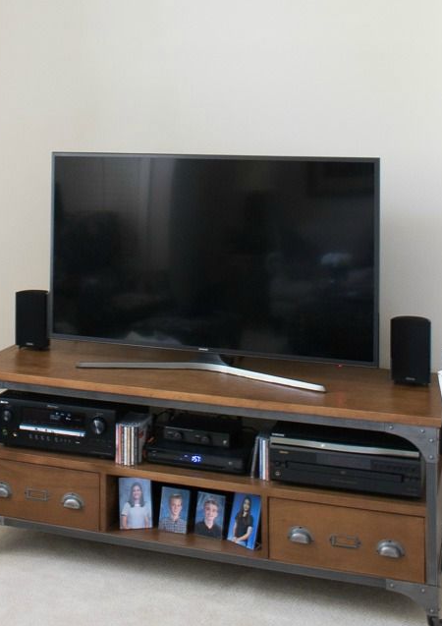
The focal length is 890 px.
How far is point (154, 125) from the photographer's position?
3274mm

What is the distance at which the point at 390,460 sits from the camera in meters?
2.66

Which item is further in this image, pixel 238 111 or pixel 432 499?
pixel 238 111

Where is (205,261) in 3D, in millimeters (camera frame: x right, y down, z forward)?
(-50, -166, 2901)

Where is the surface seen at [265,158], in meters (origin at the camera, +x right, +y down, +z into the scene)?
(0.14, -0.48, 2.79)

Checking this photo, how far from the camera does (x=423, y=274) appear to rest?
3084 millimetres

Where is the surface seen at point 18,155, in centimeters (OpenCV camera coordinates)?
(-80, -62, 344)

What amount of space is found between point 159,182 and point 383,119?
805mm

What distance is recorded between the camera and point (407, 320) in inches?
111

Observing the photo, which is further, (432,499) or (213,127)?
(213,127)

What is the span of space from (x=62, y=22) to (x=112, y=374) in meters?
1.39

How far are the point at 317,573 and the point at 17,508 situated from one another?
3.30 feet

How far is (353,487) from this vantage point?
2708mm

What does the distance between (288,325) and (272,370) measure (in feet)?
0.67

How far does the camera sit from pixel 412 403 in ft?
8.83

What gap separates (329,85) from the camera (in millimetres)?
3080

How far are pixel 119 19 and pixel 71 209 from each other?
80 cm

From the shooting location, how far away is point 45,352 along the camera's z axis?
3.17 meters

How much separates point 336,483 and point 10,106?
189cm

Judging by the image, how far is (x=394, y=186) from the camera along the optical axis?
307 centimetres
